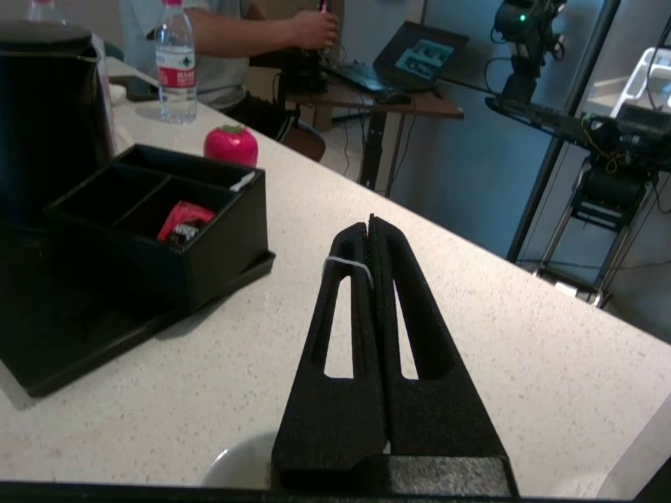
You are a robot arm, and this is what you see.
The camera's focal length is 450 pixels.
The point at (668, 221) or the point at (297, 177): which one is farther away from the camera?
the point at (668, 221)

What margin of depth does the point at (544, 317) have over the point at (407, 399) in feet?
~1.2 feet

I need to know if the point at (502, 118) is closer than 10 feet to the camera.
yep

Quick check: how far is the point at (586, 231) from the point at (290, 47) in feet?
~3.1 feet

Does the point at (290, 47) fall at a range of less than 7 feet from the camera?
yep

